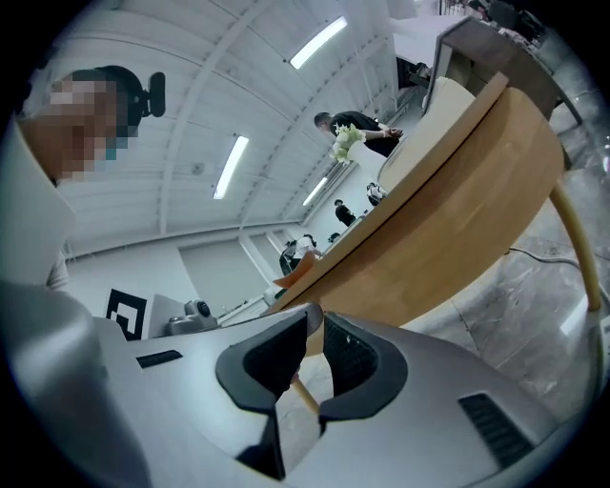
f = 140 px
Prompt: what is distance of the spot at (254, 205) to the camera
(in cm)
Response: Close to 330.4 centimeters.

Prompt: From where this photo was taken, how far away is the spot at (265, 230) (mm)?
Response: That's 4355 millimeters.

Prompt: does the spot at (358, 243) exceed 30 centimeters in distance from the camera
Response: No

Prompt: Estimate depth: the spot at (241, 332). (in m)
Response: It's about 0.066 meters away.

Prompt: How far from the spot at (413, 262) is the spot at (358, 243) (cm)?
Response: Close to 6.3 centimeters.

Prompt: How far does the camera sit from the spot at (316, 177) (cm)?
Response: I'd estimate 416.3 centimeters.

